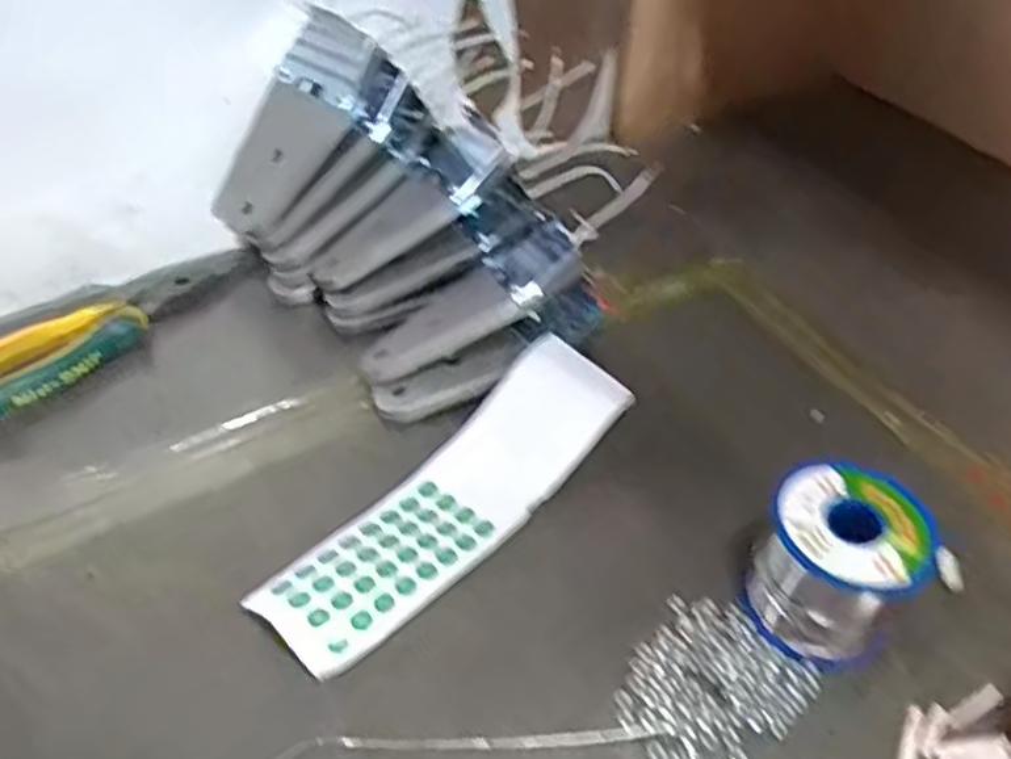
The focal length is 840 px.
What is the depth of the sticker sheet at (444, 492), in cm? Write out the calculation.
Endpoints: (288, 648), (602, 368)
Physical size ~ 20.8 cm
Size in pixels = sqrt((602 - 288)**2 + (648 - 368)**2) = 421 px
Distance = focal length * physical size / size in pixels = 840 * 20.8 / 421 = 41.5 cm
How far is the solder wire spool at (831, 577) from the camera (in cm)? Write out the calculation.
Endpoints: (903, 485), (760, 635)
Physical size ~ 9.1 cm
Size in pixels = sqrt((903 - 760)**2 + (635 - 485)**2) = 207 px
Distance = focal length * physical size / size in pixels = 840 * 9.1 / 207 = 36.9 cm
